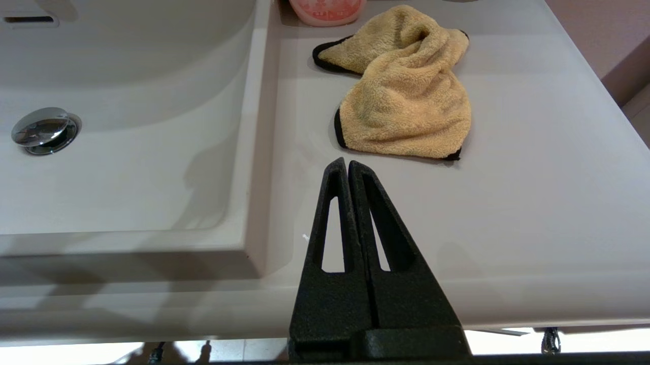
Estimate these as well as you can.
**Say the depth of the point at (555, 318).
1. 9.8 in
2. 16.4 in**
1

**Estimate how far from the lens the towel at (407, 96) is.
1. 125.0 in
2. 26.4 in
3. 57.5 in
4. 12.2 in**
4

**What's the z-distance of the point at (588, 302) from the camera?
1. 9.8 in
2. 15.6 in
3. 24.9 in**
1

